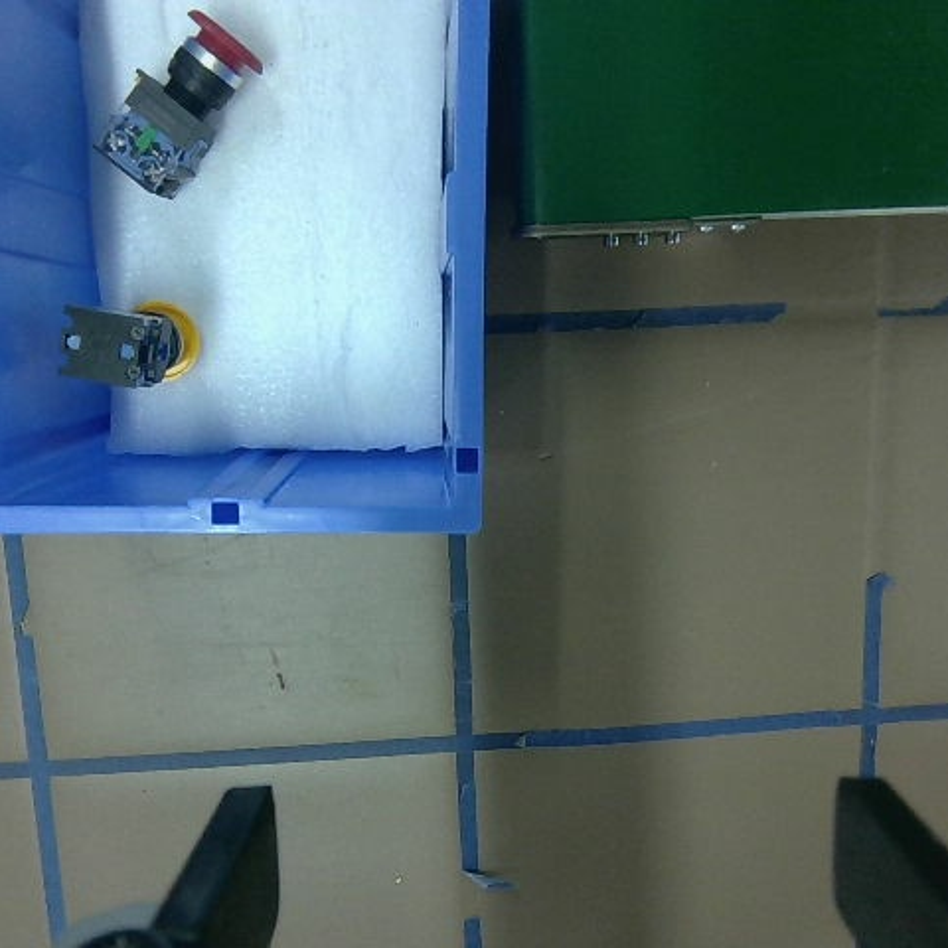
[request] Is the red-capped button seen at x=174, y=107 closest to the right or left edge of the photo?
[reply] left
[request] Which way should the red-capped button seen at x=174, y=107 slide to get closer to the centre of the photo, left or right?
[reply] right
